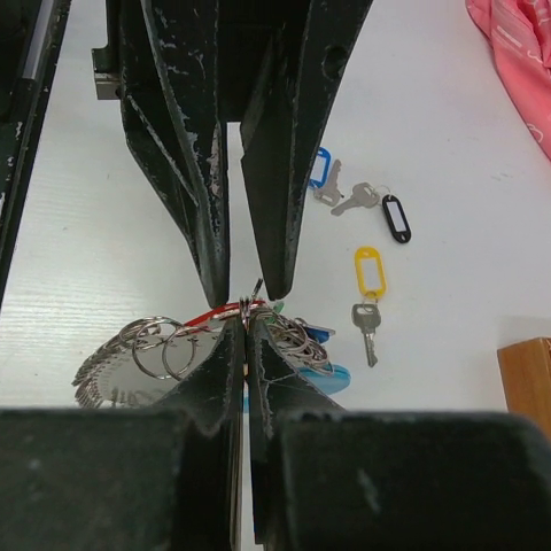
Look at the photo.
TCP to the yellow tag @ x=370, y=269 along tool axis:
17 centimetres.
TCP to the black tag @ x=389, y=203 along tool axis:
23 centimetres.
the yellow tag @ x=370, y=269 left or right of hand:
Right.
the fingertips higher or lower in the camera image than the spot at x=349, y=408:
Higher.
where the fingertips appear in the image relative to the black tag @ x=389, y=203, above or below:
Below.
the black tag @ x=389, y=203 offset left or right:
Right 13 centimetres.
